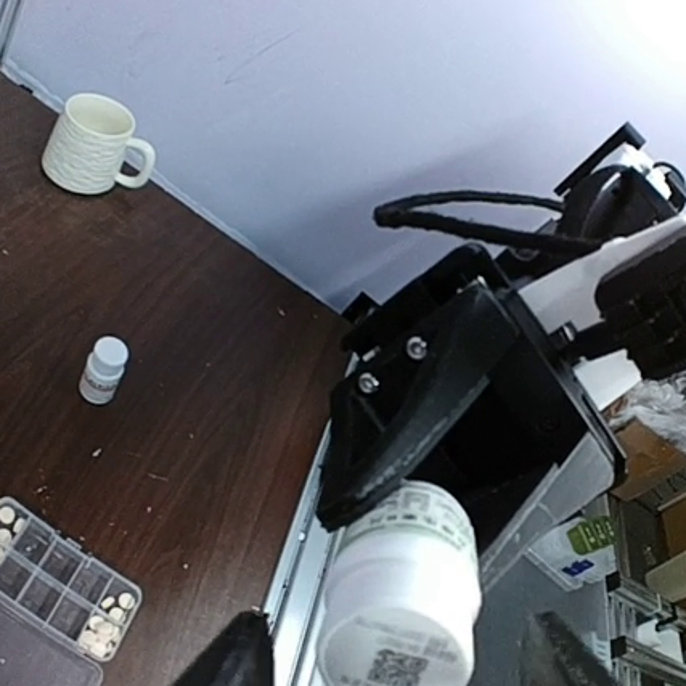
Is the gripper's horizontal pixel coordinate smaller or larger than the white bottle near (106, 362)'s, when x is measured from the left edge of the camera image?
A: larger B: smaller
A
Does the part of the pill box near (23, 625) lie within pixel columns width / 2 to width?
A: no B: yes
A
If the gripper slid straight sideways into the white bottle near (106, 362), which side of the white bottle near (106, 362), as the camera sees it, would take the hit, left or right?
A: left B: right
B
